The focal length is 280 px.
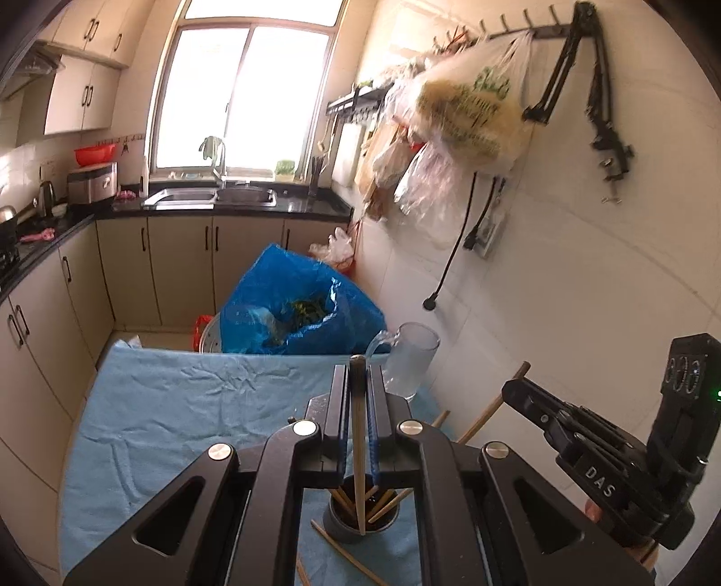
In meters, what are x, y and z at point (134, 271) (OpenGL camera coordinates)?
(-1.216, 0.167, -1.141)

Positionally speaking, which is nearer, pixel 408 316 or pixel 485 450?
pixel 485 450

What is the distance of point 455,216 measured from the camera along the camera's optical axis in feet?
2.006

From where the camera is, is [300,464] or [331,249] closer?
[300,464]

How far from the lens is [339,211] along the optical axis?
1433 mm

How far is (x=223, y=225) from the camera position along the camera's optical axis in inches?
47.58

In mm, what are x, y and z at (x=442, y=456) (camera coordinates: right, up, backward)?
(23, -43, -66)

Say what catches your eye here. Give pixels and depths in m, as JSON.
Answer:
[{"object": "blue bag", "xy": [293, 307], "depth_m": 0.818}, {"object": "blue cloth", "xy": [180, 405], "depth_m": 0.385}, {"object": "wooden chopstick", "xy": [359, 450], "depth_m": 0.121}, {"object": "dark grey cup", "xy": [342, 530], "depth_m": 0.239}]

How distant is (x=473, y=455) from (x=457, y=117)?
19.56 inches

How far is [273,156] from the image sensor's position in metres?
1.633

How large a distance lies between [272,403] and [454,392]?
444 millimetres

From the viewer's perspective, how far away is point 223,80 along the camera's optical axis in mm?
1223

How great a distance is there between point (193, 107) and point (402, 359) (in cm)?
198.5

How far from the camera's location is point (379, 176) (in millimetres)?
826

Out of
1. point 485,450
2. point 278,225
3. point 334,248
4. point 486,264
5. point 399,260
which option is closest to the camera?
point 485,450

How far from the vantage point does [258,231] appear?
1.284 metres

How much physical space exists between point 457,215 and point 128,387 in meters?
0.799

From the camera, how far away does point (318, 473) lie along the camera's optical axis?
6.6 cm
